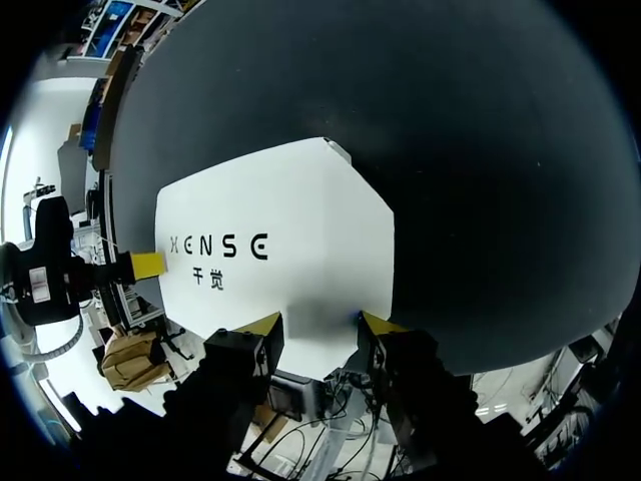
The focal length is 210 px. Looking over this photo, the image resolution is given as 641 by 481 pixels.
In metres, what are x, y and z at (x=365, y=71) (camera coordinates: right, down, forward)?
(0.032, -0.129, 0.120)

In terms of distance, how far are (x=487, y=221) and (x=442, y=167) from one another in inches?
1.86

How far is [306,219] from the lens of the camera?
115 mm

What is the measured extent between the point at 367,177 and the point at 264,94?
12.5cm

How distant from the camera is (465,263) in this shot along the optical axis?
118 mm

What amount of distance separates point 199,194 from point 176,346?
288.0 cm

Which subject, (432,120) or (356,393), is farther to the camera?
(356,393)

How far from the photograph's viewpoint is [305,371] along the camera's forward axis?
0.124 meters

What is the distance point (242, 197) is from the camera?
0.131m

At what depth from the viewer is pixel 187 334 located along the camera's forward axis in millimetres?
1728

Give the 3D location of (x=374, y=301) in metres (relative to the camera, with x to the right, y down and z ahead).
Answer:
(0.030, 0.035, 0.118)

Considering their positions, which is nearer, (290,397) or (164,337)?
(290,397)

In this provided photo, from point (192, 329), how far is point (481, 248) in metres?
0.252

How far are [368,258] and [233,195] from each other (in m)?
0.097

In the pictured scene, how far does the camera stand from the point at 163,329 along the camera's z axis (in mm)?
1762

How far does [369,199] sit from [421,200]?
0.133 ft

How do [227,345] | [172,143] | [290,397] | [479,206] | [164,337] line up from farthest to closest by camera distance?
[164,337] → [290,397] → [172,143] → [479,206] → [227,345]

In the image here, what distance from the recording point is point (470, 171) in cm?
10.8

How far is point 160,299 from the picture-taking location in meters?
0.297

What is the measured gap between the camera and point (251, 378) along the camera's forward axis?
6.3 cm

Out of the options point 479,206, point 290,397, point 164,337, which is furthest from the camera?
point 164,337

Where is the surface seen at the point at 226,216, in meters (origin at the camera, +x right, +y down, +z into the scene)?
(-0.067, -0.017, 0.137)

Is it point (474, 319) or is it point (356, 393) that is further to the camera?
point (356, 393)
